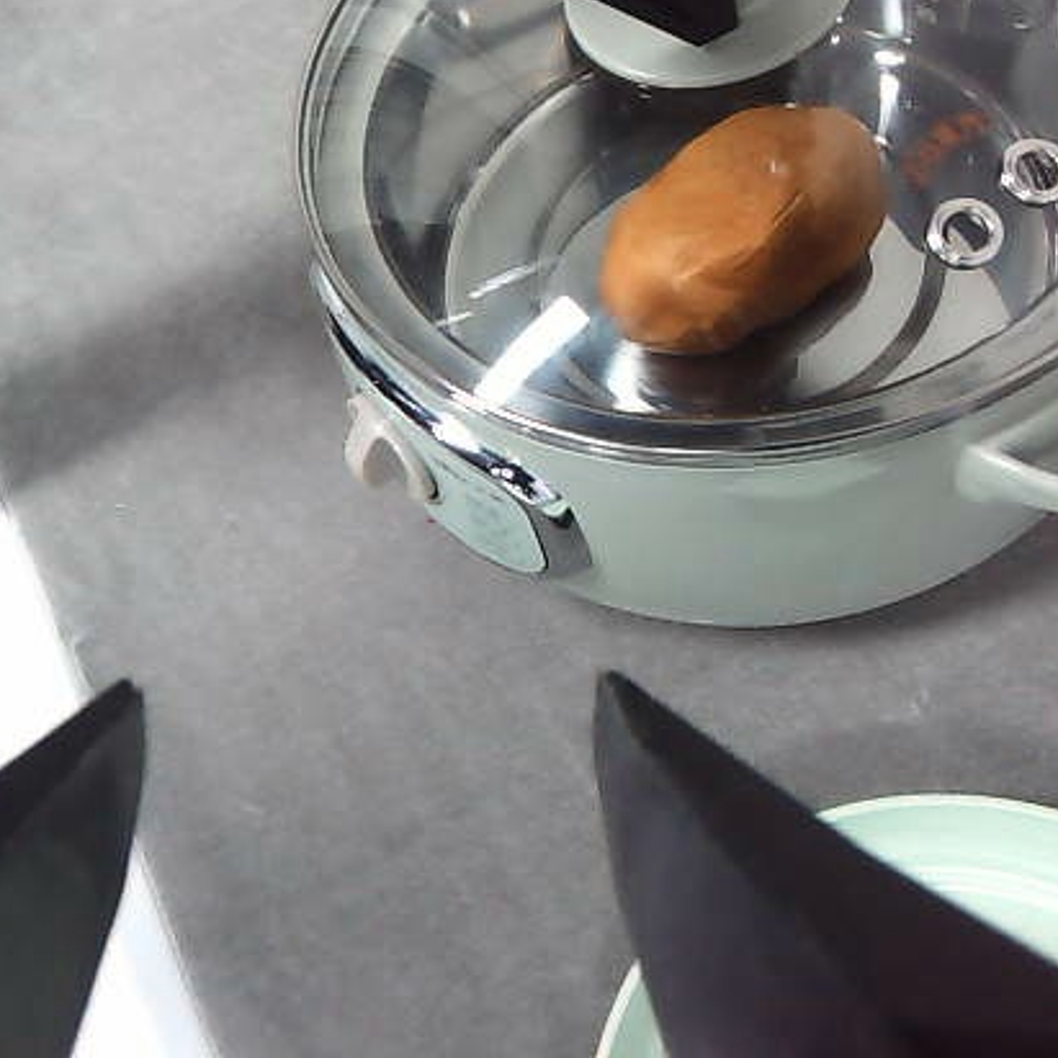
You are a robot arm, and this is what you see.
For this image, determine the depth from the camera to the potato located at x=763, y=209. 33.3 centimetres, roughly.
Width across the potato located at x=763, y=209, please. 6.1 centimetres, roughly.
